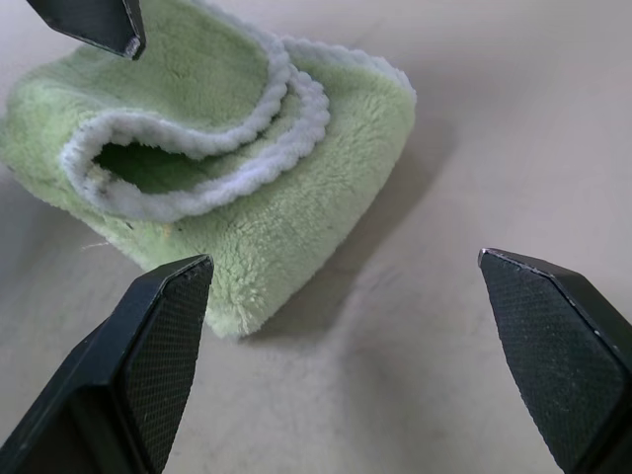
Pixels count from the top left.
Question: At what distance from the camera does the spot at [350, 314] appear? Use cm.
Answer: 13 cm

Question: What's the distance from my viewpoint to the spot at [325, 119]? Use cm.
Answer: 15 cm

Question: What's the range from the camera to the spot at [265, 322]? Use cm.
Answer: 13 cm

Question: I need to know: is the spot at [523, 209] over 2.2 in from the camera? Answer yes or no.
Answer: yes

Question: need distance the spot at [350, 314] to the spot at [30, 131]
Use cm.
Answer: 12 cm

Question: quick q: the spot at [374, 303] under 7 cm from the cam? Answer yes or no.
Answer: no

